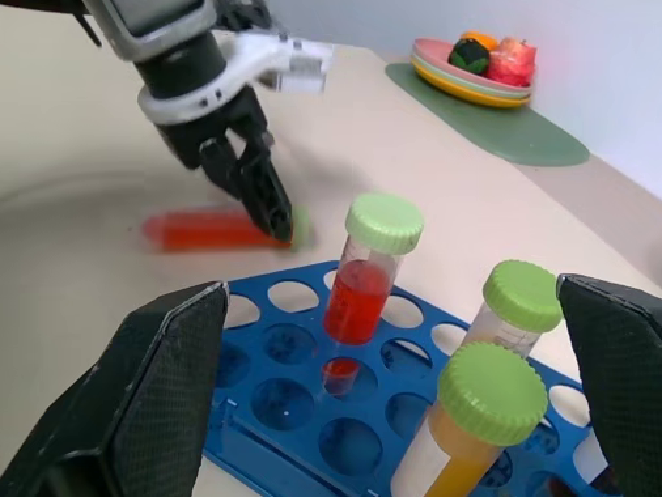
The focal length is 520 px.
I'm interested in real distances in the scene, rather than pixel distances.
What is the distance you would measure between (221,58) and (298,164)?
0.688 feet

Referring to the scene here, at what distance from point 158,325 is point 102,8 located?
0.711 feet

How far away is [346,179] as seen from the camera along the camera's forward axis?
1.615 feet

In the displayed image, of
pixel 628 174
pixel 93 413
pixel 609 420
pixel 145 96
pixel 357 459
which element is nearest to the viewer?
pixel 93 413

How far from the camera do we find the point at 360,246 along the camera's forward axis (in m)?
0.23

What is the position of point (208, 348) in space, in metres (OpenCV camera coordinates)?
(-0.021, 0.017, 0.089)

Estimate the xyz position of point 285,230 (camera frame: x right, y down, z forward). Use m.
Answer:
(-0.030, -0.012, 0.351)

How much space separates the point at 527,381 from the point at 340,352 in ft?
0.36

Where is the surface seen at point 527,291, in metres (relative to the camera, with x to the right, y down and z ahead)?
(0.082, 0.018, 0.211)

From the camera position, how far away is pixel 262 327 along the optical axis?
0.26m

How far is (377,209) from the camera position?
9.28 inches

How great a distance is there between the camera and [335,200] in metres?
0.45

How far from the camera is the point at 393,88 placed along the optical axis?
2.511 feet

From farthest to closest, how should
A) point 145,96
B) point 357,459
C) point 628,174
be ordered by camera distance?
point 628,174 → point 145,96 → point 357,459

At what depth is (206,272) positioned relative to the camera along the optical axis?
1.128 feet

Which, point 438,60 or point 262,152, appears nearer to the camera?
point 262,152

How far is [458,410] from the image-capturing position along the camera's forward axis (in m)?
0.16

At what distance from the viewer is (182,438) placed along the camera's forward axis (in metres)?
0.08

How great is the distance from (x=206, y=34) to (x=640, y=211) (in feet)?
1.80

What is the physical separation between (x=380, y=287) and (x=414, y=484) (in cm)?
8.9

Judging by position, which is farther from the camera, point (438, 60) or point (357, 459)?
point (438, 60)

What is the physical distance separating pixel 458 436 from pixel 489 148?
54.2 cm

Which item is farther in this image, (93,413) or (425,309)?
(425,309)
